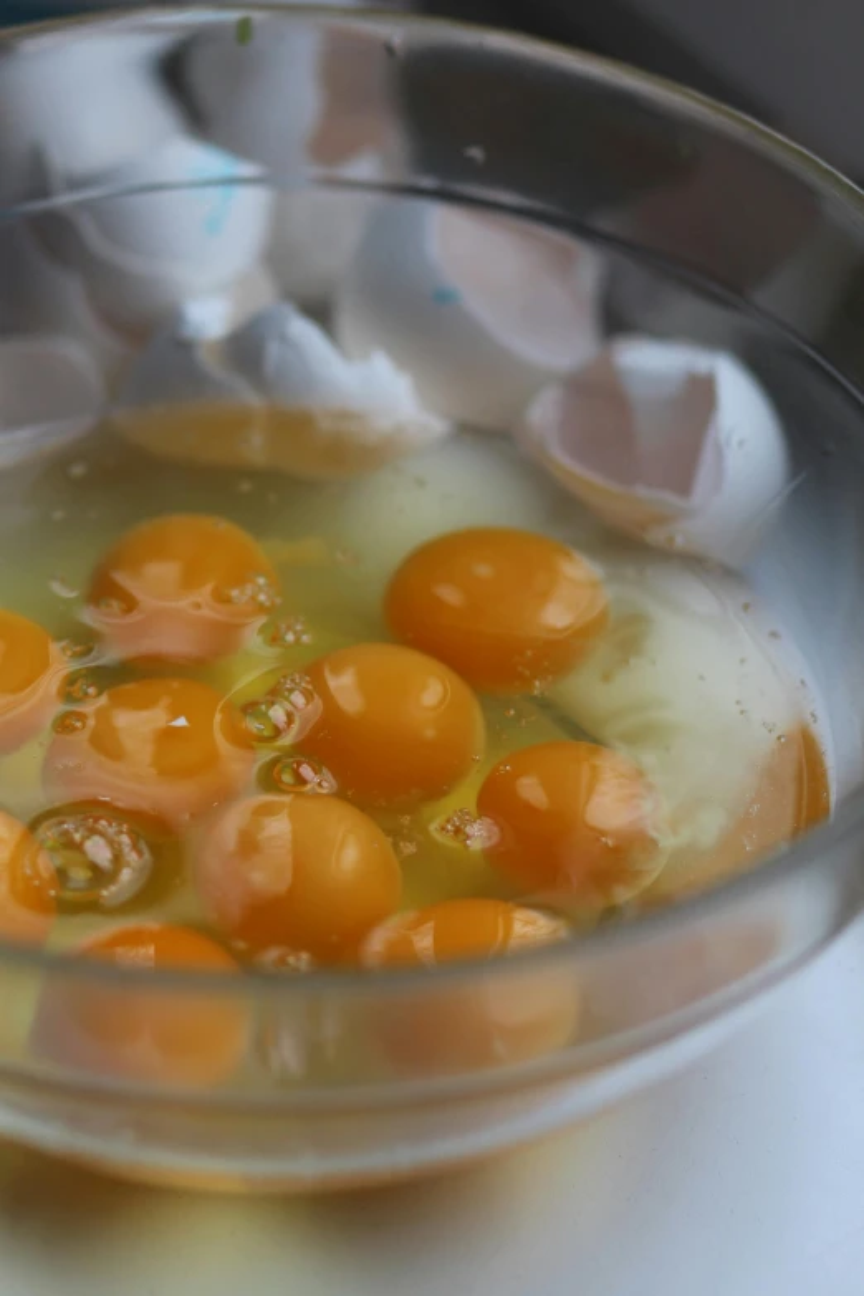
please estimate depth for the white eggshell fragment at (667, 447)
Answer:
About 383 mm.
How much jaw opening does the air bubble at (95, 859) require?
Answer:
About 17 mm.
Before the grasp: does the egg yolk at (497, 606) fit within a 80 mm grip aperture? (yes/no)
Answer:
Yes.
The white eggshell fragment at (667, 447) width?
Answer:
About 44 mm.
